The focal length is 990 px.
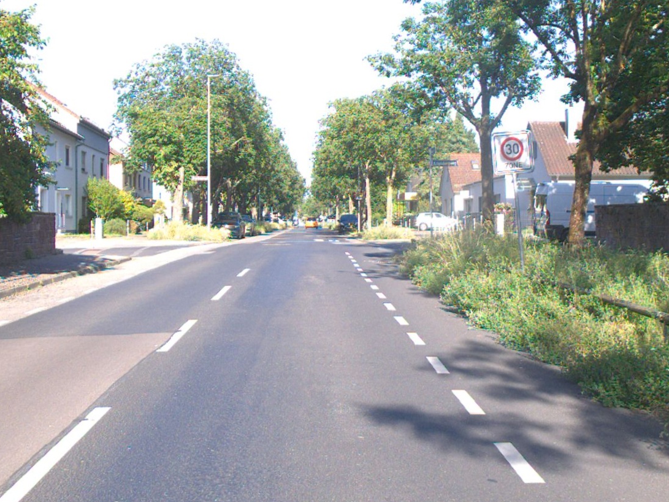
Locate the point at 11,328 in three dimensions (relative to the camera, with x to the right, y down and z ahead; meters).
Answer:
(-4.49, 1.02, 13.83)

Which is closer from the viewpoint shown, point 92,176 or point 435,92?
point 435,92

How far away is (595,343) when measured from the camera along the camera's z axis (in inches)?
377

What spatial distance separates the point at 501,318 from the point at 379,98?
133ft

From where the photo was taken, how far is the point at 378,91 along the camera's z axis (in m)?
53.1

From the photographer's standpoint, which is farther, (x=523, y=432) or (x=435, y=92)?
(x=435, y=92)

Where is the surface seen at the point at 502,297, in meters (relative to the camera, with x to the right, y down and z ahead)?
(2.45, 0.65, 14.51)

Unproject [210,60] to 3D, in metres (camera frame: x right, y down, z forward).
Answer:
(-7.76, -11.36, 61.58)

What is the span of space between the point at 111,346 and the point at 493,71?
2016 cm

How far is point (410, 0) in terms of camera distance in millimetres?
21819

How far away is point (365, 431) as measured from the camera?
23.0 feet

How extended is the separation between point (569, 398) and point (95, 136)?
219 feet

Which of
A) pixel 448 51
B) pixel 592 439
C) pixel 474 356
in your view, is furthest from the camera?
pixel 448 51

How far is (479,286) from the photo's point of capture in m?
15.0

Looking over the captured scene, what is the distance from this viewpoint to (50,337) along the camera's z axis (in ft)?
40.8

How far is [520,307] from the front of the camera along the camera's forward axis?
38.7ft

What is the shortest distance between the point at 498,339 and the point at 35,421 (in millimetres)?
6377

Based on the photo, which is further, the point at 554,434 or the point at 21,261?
the point at 21,261

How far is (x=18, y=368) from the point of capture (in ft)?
32.5

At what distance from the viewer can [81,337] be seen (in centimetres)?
1244

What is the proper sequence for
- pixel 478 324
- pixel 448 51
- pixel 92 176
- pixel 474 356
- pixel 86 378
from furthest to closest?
pixel 92 176, pixel 448 51, pixel 478 324, pixel 474 356, pixel 86 378

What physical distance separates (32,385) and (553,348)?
5.39 meters

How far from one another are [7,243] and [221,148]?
35604 millimetres
